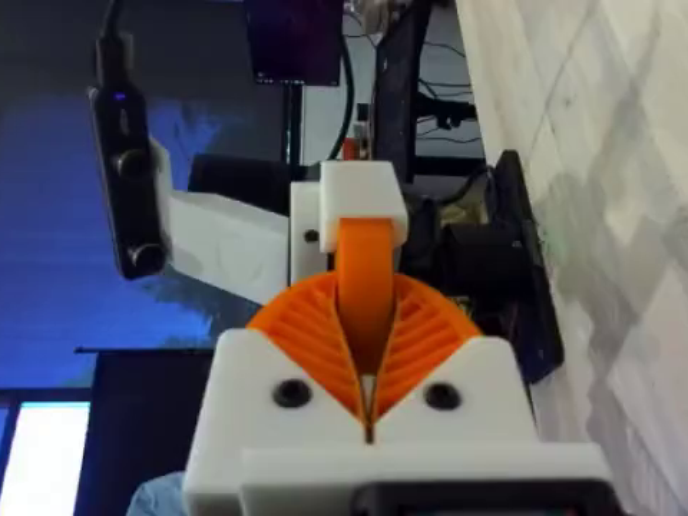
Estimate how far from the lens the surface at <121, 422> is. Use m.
1.88 m
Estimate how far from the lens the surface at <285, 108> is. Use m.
2.49 m
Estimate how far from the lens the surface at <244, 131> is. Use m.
2.53 m
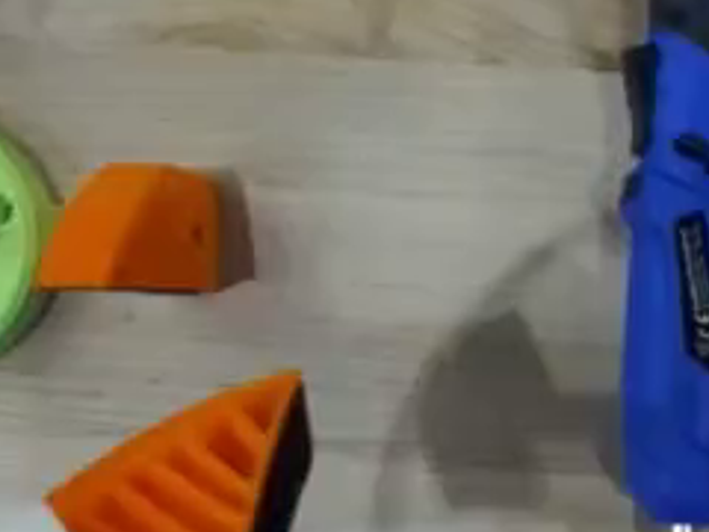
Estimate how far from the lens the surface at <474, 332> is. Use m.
0.37 m
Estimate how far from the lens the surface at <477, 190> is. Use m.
0.37 m
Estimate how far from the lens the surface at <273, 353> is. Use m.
0.38 m
